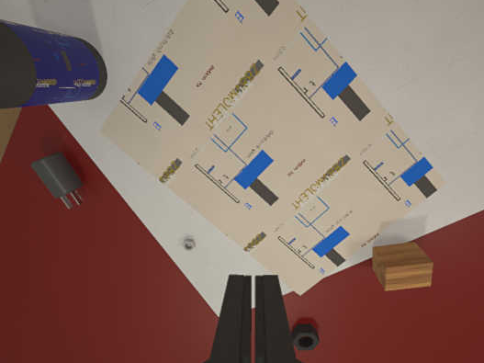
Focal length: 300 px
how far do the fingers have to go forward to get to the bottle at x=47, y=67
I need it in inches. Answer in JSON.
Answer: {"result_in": 6}
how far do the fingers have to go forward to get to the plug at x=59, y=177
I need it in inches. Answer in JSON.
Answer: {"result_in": 8}
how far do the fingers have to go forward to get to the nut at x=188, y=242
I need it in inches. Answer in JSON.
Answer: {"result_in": 9}
